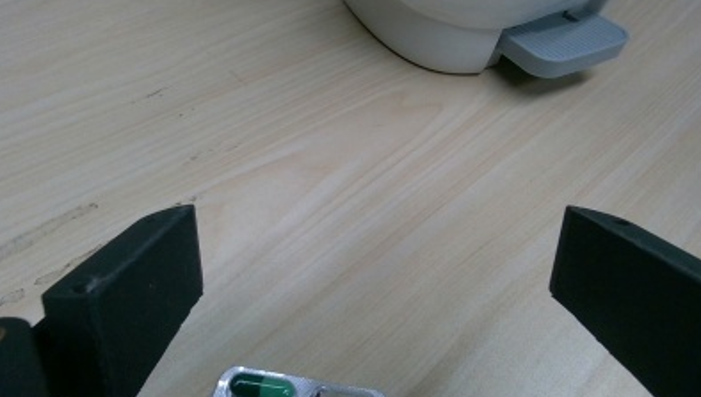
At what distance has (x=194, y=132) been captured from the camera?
19.7 centimetres

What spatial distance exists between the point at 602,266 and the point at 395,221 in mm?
99

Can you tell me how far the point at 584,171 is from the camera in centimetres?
19.7

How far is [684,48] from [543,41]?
13.6 centimetres

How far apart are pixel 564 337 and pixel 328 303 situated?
0.297 ft

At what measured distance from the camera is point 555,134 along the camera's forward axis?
0.697 ft

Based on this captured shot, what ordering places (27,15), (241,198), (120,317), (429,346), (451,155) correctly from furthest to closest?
(27,15) > (451,155) > (241,198) > (429,346) > (120,317)

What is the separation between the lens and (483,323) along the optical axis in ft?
0.490

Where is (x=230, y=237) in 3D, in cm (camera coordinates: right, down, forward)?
(-5.2, 1.7, 16.5)

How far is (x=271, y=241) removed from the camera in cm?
16.5

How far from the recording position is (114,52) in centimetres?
23.4

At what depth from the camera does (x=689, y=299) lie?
0.063 meters

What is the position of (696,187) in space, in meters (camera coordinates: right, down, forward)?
(0.172, -0.005, 0.195)

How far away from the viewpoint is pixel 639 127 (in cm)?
21.9

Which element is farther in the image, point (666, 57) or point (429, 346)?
point (666, 57)

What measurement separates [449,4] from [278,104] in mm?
103

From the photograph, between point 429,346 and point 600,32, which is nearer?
point 429,346

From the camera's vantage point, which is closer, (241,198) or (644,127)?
(241,198)

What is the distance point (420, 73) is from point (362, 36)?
0.168 feet

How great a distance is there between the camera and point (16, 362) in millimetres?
53

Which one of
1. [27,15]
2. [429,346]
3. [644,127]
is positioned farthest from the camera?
[27,15]

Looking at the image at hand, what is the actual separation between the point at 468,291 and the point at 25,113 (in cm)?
24.0

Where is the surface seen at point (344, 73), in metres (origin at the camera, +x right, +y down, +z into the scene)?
(-0.004, -0.075, 0.231)
